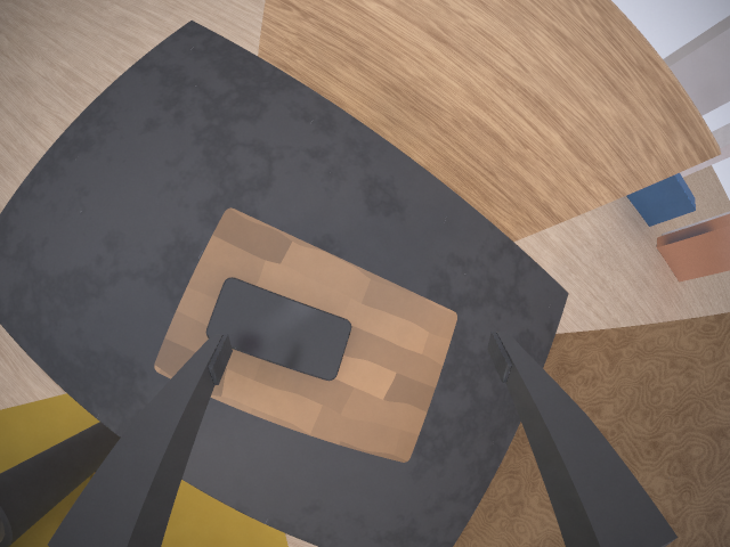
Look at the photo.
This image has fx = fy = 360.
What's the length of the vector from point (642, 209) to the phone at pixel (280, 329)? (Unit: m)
2.493

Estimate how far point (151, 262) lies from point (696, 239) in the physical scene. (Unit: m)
2.730

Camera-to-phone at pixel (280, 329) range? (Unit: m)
0.383

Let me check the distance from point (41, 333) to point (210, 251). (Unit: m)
0.240

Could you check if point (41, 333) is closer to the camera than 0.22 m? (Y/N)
N

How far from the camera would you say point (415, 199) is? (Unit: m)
0.479

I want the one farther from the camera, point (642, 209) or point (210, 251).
point (642, 209)

